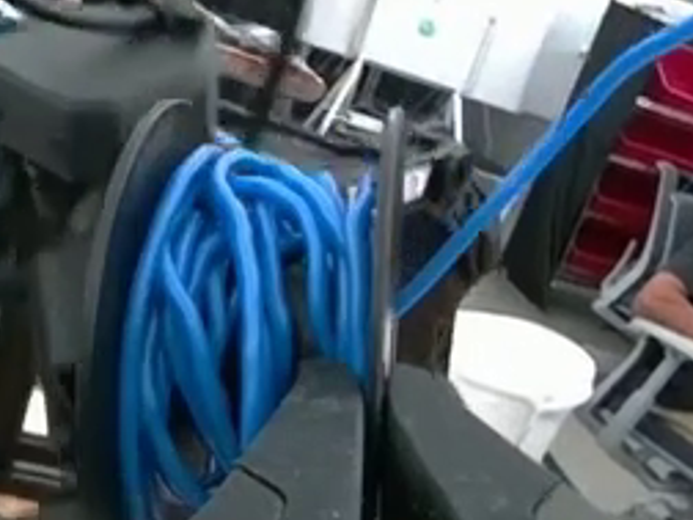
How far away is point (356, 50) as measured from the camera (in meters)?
5.100

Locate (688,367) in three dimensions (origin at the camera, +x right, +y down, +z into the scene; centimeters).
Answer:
(82.8, 26.0, 222.5)

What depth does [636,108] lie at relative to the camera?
4830 millimetres

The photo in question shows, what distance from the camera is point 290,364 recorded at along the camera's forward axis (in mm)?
117

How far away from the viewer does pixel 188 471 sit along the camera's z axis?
0.118m

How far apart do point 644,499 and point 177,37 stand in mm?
2296

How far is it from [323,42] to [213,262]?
5.122m

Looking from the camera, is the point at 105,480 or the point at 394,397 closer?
the point at 394,397

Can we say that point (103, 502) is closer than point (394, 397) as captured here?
No

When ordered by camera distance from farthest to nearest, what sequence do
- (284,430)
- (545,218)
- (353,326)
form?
(545,218) → (353,326) → (284,430)

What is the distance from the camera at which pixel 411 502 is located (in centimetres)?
8.0

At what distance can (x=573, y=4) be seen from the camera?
518.3 centimetres

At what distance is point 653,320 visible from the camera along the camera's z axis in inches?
88.71

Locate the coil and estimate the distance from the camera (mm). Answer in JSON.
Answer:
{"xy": [224, 298], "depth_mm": 118}

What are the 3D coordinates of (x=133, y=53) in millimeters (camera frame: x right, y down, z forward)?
(-68, -65, 276)

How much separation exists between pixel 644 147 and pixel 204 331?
5023 millimetres

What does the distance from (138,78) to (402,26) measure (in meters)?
5.005

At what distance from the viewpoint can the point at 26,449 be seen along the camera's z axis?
777 mm
